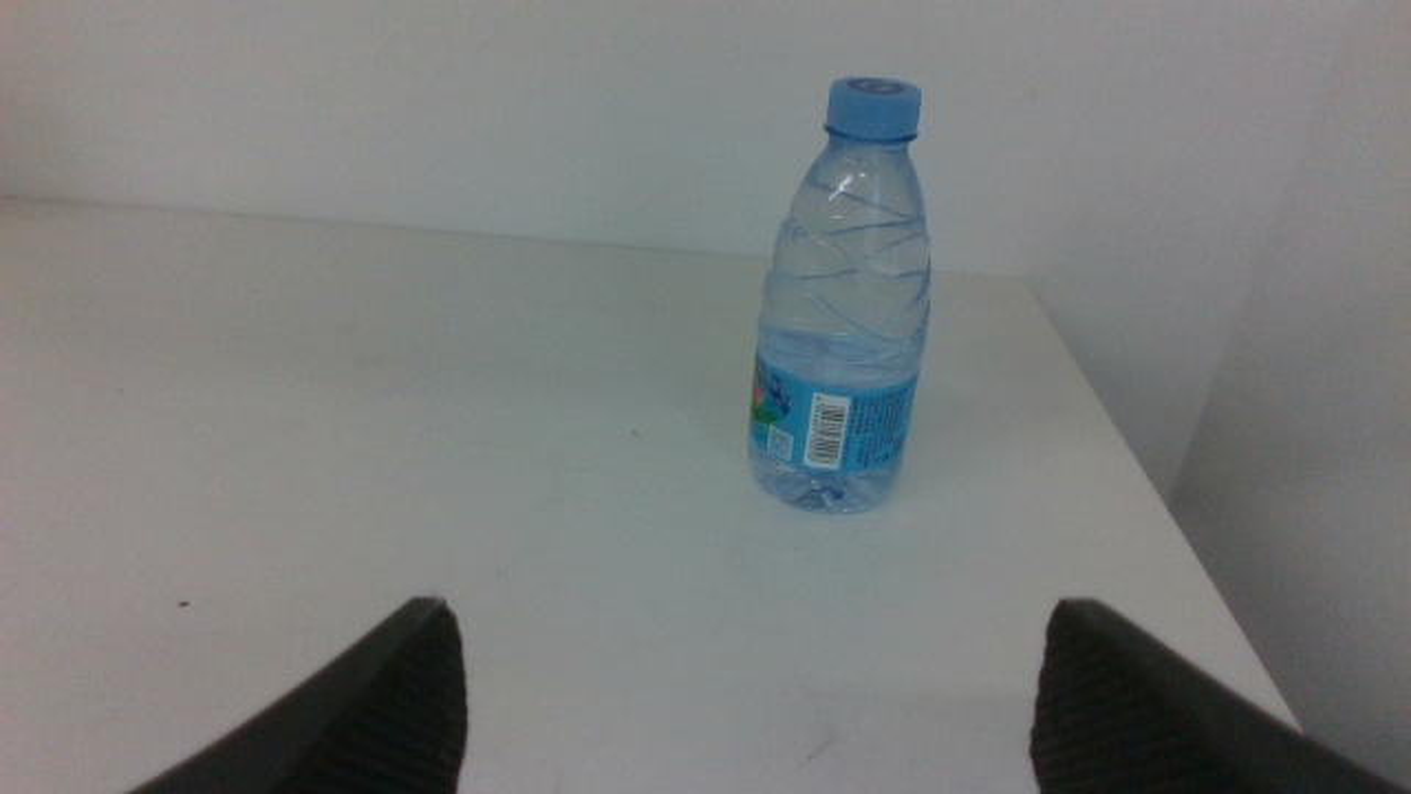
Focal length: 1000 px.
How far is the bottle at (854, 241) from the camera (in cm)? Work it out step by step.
Physical span ~ 16.9 cm
Opposite edges: (816, 511), (877, 81)
Apparent span = sqrt((877 - 816)**2 + (511 - 81)**2) = 434 px
Depth = focal length * physical span / apparent span = 1000 * 16.9 / 434 = 38.9 cm
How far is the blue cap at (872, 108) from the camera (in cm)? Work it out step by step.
Physical span ~ 3.1 cm
Opposite edges: (830, 103), (918, 115)
Apparent span = sqrt((918 - 830)**2 + (115 - 103)**2) = 89 px
Depth = focal length * physical span / apparent span = 1000 * 3.1 / 89 = 34.8 cm
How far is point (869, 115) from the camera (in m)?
0.349
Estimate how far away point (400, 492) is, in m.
0.401
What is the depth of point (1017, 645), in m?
0.357
